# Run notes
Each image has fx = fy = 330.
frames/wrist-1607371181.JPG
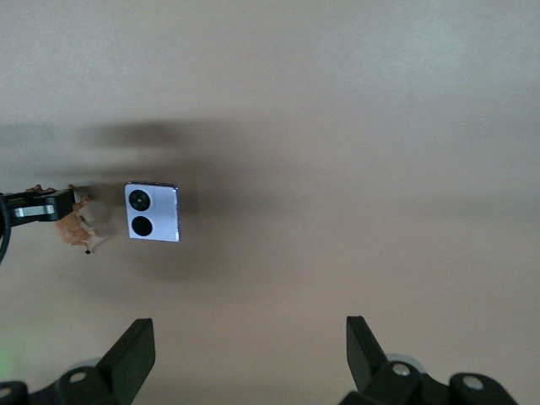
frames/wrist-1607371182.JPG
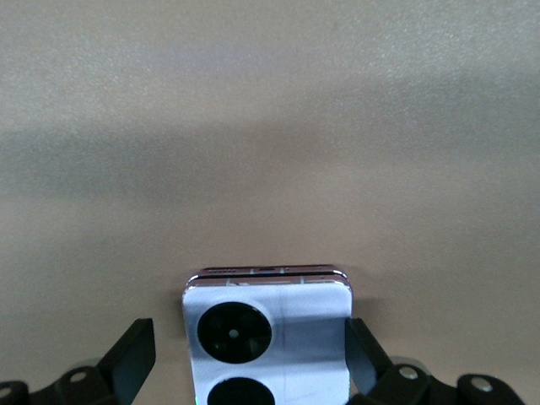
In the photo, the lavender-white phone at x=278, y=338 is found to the right of the gripper.
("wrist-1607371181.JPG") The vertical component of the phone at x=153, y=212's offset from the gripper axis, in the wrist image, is 1.3cm up.
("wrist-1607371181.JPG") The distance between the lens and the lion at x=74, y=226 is 46.1cm.
